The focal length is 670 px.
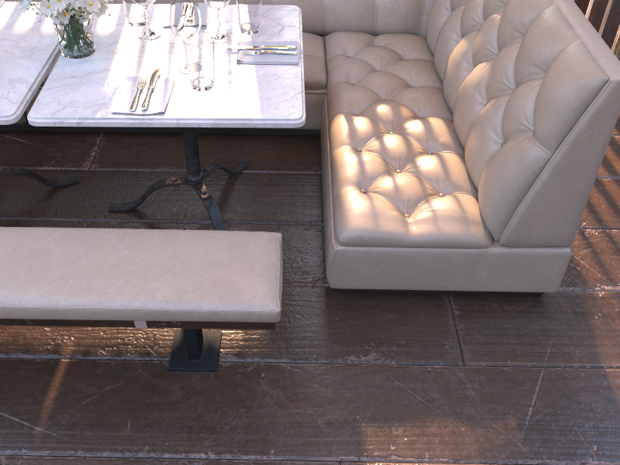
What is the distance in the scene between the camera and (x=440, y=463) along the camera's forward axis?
1864 mm

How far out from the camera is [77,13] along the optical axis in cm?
200

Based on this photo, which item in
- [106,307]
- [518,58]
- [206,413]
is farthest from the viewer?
[518,58]

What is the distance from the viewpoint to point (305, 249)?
8.06 feet

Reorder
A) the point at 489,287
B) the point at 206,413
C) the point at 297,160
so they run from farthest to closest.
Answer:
1. the point at 297,160
2. the point at 489,287
3. the point at 206,413

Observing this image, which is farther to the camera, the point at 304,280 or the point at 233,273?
the point at 304,280

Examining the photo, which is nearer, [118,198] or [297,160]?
[118,198]

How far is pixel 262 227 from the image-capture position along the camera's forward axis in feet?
8.33

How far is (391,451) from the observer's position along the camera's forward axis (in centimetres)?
188

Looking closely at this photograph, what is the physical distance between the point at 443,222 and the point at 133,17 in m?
1.26

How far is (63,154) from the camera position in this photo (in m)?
2.85

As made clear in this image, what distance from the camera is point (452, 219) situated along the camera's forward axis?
2.13 m

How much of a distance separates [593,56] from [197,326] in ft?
4.25

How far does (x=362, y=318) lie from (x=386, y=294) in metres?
0.14

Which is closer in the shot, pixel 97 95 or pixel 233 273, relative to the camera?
pixel 233 273

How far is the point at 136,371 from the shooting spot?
2041 mm

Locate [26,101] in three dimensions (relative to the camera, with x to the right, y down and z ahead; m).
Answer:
(-0.84, -0.39, 1.93)

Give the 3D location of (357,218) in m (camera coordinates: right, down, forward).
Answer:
(0.15, -0.05, 2.12)

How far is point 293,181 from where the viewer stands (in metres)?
2.75

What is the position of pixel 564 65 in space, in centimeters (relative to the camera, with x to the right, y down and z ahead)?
(70, -46, 184)

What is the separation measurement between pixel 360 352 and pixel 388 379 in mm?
128

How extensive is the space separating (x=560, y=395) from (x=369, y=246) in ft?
2.34

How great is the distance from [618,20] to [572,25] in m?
1.78
